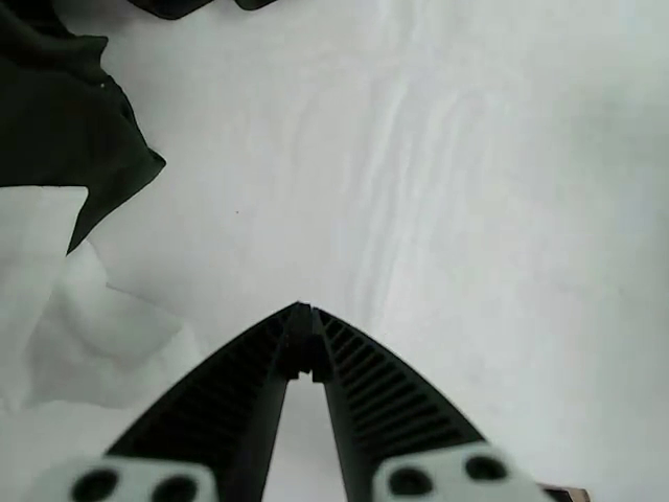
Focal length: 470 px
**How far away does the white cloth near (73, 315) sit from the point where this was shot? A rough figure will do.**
The depth is 20 cm.

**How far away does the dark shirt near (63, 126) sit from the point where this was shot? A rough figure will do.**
The depth is 16 cm.

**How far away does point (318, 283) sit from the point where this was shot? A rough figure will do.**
The depth is 22 cm.

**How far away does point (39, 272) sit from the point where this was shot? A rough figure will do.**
The depth is 19 cm.

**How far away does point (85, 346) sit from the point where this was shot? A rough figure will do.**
The depth is 21 cm.

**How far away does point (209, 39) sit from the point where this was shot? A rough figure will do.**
The depth is 18 cm.

